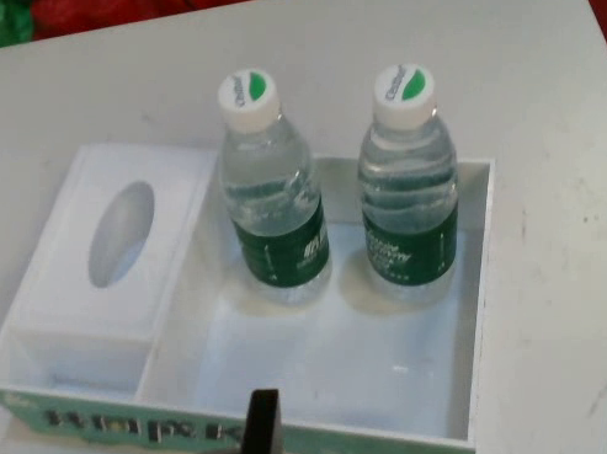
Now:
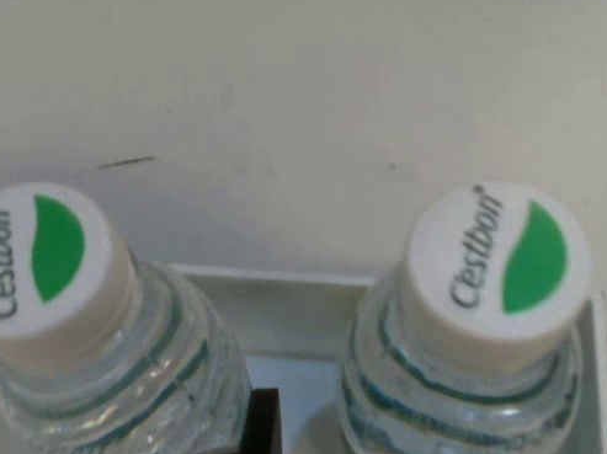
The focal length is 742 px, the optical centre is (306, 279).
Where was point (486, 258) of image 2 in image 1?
[399, 85]
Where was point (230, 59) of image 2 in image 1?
[319, 71]
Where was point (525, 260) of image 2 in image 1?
[411, 85]
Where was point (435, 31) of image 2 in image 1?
[442, 54]
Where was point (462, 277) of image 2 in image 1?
[390, 91]
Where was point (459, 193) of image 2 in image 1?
[393, 67]
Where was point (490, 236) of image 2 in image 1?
[401, 79]
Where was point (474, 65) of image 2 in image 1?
[464, 73]
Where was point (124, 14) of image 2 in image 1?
[258, 47]
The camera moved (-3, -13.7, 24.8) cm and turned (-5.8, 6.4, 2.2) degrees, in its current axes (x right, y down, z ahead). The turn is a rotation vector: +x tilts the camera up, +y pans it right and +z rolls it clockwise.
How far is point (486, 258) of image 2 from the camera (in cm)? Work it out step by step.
In image 1: (399, 85)
Lens distortion: small
Without the rotation = (399, 85) rotated by (5.8, -6.4, -2.2) degrees = (308, 2)
Disparity in y = 2 - 258 = -256 px
Pixels from centre = 2 - 279 = -277 px
Depth = (focal length × move down - pixels from centre × move ahead) / disparity = (742 × (-13.7) - (-277) × 24.8) / (-256) = (-10165.4 - (-6869.6)) / (-256) = -3295.8 / (-256) = 12.9 cm
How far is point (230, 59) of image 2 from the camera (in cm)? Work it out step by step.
In image 1: (319, 71)
Lens distortion: small
Without the rotation = (319, 71) rotated by (5.8, -6.4, -2.2) degrees = (225, -13)
Disparity in y = -13 - 59 = -72 px
Pixels from centre = -13 - 279 = -292 px
Depth = (focal length × move down - pixels from centre × move ahead) / disparity = (742 × (-13.7) - (-292) × 24.8) / (-72) = (-10165.4 - (-7241.6)) / (-72) = -2923.8 / (-72) = 40.6 cm
